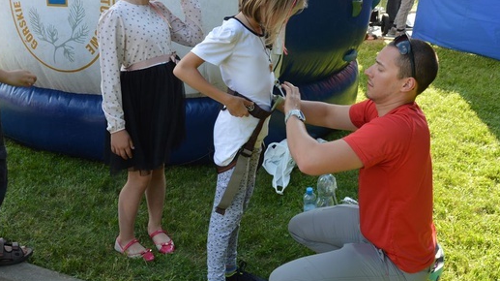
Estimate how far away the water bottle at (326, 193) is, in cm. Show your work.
Endpoints: (326, 174), (327, 206)
True size ≈ 19.4 cm
Size in pixels = √((327 - 326)² + (206 - 174)²) = 32 px
Focal length ≈ 550 px
Depth = focal length × true size / size in pixels = 550 × 19.4 / 32 = 333.4 cm
